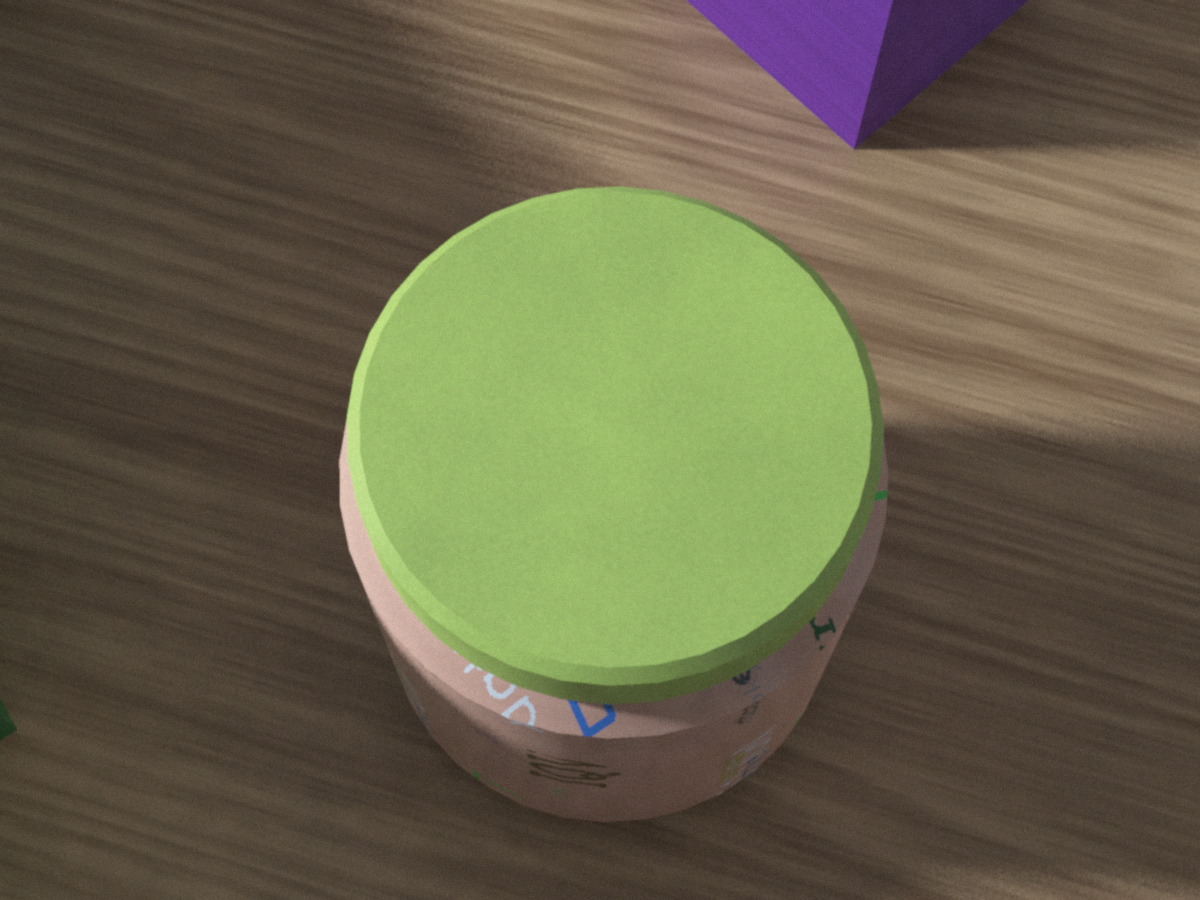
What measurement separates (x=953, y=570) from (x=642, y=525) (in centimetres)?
11.7

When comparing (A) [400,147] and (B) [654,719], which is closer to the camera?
(B) [654,719]

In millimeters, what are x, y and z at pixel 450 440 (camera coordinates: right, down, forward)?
(-21, -1, 261)

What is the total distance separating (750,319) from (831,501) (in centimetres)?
3.0

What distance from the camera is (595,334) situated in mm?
267

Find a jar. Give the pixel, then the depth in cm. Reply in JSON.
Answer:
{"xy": [613, 496], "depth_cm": 25.8}

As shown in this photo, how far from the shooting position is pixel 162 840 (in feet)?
1.102

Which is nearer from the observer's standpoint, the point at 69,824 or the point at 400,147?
the point at 69,824

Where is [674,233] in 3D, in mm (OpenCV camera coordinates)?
(11, -32, 273)

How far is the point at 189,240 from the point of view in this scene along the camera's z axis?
38.0 centimetres

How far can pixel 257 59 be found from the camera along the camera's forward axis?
15.58 inches

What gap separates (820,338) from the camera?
26.7 cm

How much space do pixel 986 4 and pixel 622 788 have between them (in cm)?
18.4

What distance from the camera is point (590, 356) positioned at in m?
0.266

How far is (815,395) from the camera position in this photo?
264 mm

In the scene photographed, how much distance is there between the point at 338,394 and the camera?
36.8 centimetres

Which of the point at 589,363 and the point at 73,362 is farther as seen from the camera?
the point at 73,362

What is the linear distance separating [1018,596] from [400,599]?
0.451 ft
